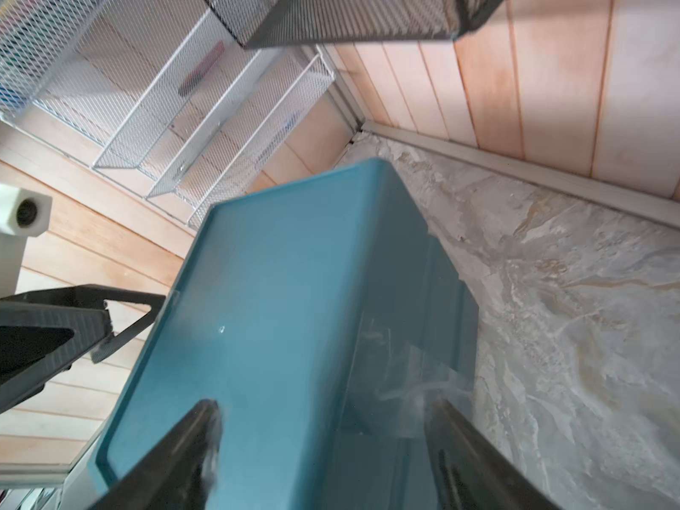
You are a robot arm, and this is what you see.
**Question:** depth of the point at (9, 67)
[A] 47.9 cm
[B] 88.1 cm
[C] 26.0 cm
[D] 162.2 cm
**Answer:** [C] 26.0 cm

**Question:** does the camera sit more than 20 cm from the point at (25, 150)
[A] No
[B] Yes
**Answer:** [B] Yes

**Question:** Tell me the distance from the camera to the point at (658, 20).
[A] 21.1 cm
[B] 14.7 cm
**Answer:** [A] 21.1 cm

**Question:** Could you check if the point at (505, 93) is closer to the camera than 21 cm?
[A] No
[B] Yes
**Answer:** [A] No

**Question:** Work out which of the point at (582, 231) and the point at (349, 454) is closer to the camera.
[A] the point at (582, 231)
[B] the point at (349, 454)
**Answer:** [B] the point at (349, 454)

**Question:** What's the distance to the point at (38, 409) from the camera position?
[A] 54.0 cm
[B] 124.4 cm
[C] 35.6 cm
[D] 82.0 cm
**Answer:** [A] 54.0 cm

